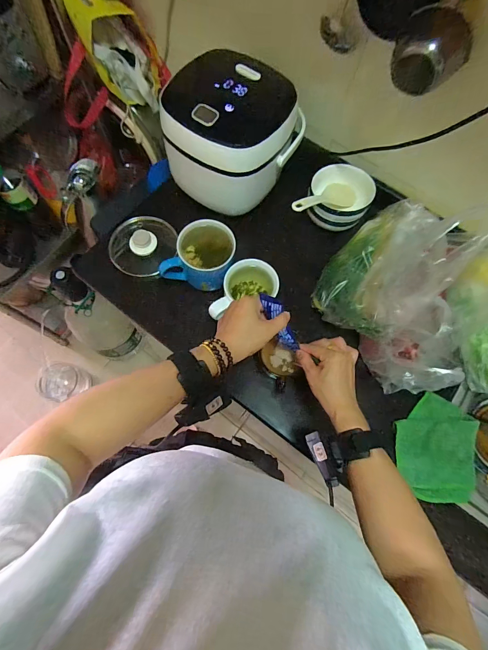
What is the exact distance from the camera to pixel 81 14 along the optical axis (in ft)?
2.108

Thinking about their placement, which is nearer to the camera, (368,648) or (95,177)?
(368,648)

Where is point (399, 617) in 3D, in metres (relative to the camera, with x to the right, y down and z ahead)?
(0.103, 0.195, 0.211)

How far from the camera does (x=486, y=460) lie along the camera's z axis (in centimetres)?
65.0

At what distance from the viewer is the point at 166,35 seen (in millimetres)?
728

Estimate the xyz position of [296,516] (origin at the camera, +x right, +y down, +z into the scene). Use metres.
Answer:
(0.039, 0.142, 0.235)

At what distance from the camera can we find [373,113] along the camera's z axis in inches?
24.38

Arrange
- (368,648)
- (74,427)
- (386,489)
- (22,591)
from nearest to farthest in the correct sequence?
(22,591), (368,648), (74,427), (386,489)

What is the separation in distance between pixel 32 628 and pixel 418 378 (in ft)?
1.409

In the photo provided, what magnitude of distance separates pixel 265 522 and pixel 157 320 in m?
0.472

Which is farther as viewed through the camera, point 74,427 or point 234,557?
point 74,427

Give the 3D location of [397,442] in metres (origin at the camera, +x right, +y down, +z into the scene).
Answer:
(0.263, 0.203, 0.554)

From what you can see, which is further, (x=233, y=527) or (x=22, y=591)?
(x=233, y=527)

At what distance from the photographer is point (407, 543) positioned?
1.068ft

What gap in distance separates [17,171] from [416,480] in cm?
109.8

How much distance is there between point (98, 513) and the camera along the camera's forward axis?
0.639 ft

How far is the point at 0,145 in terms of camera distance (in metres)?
0.721

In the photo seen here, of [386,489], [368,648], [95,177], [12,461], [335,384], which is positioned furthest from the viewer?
[95,177]

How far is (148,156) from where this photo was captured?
901mm

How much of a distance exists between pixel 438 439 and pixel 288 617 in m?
0.486

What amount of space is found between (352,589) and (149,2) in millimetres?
1010

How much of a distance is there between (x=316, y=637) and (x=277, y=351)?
39.4 cm

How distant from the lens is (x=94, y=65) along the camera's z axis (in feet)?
2.321
